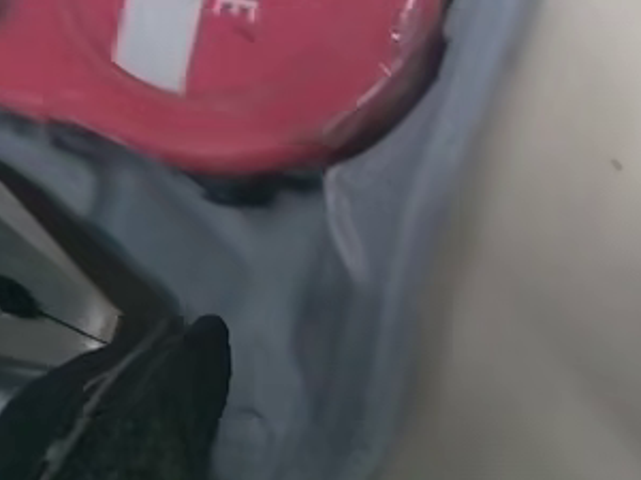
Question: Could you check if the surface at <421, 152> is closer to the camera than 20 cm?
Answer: yes

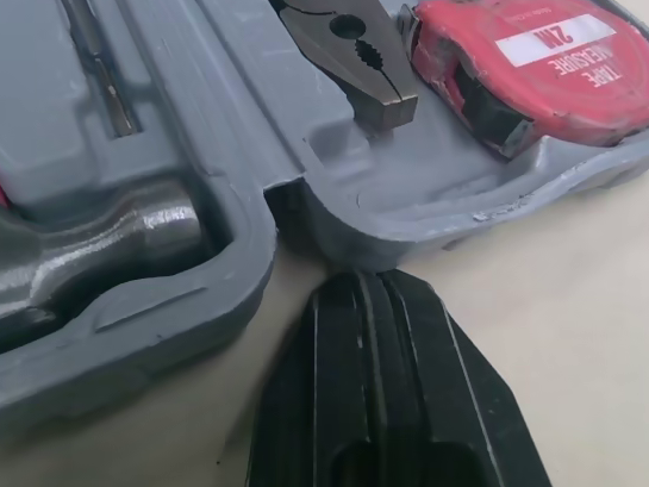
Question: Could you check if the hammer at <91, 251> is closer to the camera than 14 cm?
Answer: yes

